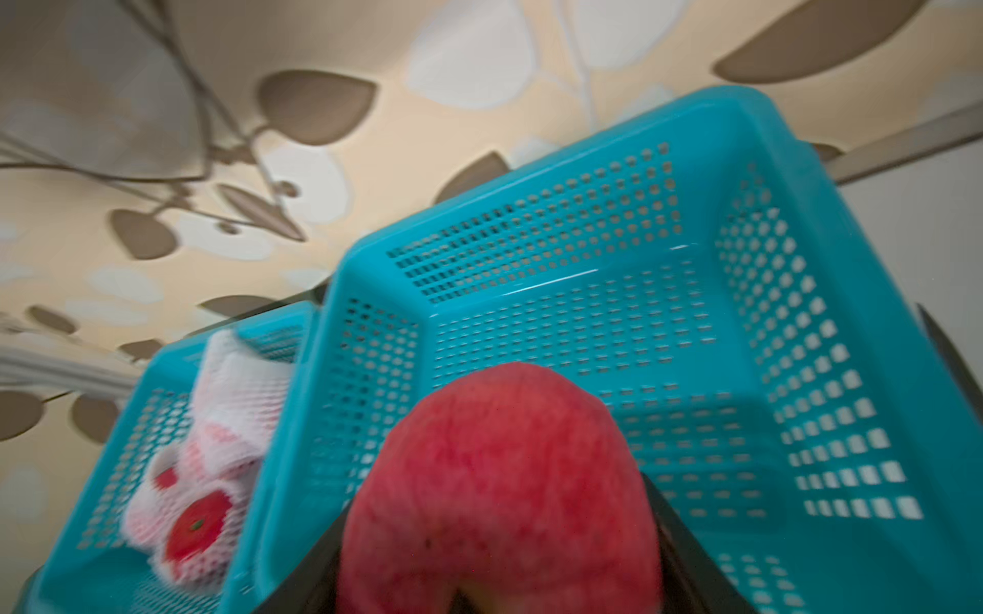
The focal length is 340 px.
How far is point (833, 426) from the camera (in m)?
0.161
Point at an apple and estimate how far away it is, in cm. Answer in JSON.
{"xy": [499, 510], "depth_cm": 5.8}
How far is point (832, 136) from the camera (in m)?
0.255
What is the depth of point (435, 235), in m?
0.303
